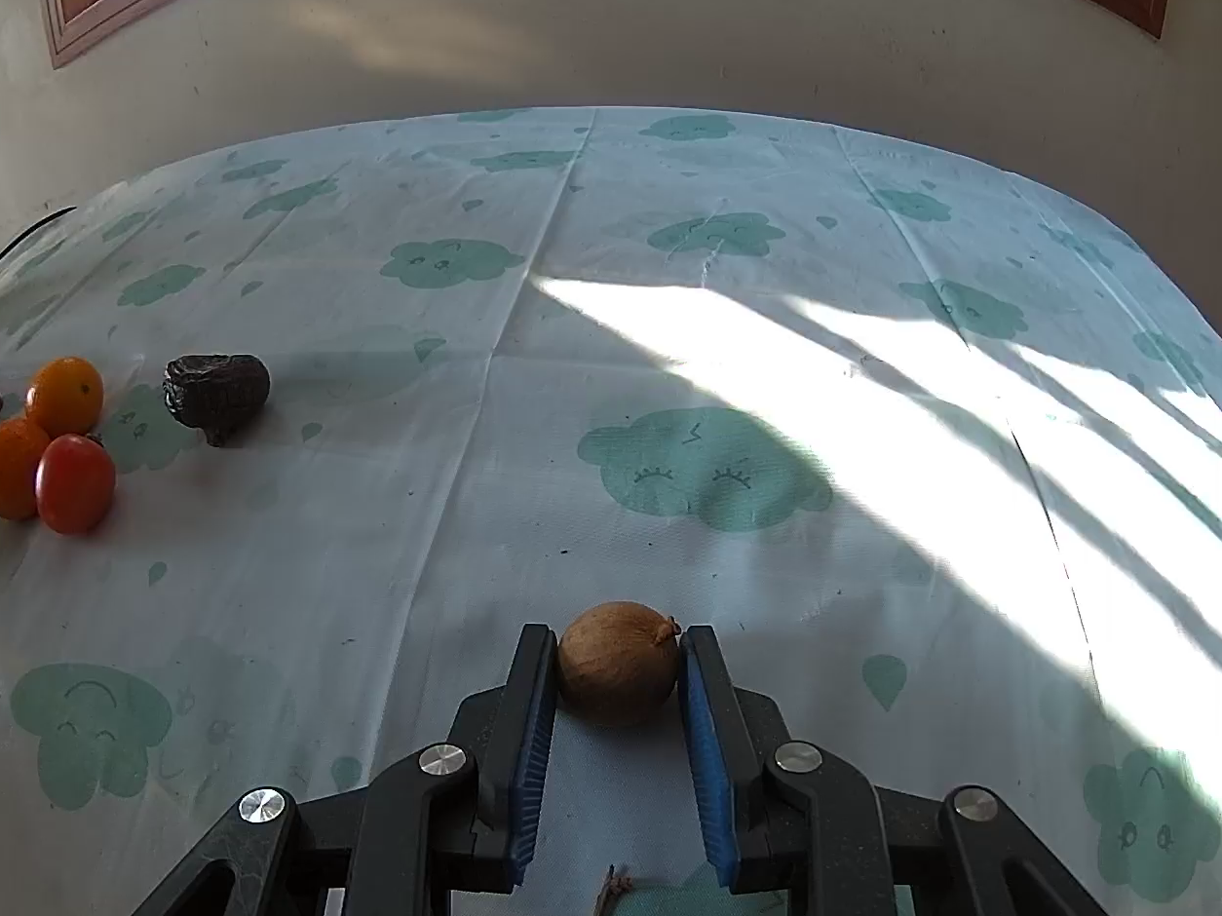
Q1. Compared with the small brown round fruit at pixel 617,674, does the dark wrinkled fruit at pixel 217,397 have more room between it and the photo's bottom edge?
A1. Yes.

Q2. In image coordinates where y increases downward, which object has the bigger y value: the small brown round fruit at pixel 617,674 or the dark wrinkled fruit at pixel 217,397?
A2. The small brown round fruit.

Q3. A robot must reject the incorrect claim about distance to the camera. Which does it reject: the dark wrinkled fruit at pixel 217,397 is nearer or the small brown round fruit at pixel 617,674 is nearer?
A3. The dark wrinkled fruit is nearer.

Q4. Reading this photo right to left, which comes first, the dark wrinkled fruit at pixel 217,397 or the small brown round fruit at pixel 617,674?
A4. The small brown round fruit.

